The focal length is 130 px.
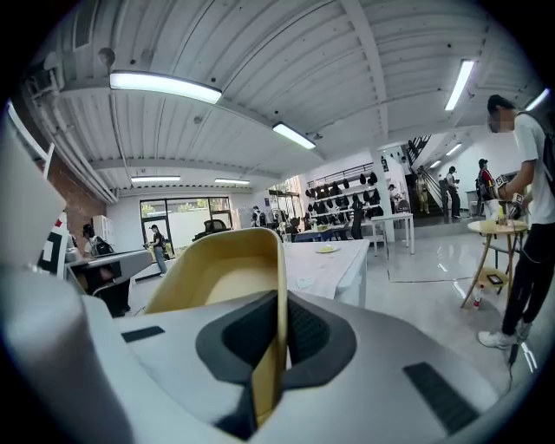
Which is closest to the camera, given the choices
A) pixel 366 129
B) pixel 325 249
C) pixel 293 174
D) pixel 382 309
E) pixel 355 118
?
pixel 325 249

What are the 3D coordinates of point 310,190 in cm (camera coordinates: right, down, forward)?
(91.8, -104.6, 387.0)

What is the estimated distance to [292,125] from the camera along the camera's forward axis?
2.345 metres

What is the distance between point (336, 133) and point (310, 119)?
1004 millimetres

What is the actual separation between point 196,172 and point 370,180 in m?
4.779

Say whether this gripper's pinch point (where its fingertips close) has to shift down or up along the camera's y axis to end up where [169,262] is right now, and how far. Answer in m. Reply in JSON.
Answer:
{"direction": "down", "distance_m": 1.162}

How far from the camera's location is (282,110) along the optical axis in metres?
1.890

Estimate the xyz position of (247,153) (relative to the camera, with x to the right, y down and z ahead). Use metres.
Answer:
(-0.851, -1.888, 3.151)

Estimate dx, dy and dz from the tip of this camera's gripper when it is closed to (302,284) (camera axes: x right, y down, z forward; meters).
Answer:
(0.083, 0.154, 0.317)

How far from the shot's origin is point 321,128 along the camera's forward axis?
7.940 feet

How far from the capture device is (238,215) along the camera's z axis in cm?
533.0

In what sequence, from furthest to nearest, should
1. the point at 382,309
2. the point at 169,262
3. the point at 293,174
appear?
the point at 293,174
the point at 169,262
the point at 382,309

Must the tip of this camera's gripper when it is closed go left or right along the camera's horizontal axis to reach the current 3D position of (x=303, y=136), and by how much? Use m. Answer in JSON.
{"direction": "right", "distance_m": 0.464}

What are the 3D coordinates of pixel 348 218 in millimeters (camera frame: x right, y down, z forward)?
(1845, -154, 3310)

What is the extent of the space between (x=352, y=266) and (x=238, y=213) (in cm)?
531.7

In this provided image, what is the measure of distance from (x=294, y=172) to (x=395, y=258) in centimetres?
409.2

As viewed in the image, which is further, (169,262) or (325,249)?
(169,262)

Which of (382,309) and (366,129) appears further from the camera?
(366,129)

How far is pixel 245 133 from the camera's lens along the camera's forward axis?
2349 mm

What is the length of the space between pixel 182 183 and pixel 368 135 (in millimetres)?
5999

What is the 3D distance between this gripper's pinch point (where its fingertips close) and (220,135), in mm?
3057

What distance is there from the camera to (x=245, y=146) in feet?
9.342

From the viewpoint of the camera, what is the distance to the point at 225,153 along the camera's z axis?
288.4 cm

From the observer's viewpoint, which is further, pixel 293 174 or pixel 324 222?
pixel 293 174

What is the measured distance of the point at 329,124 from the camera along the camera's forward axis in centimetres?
212.2

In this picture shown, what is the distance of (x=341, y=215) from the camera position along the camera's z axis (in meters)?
3.391

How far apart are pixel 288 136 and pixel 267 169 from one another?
2390 mm
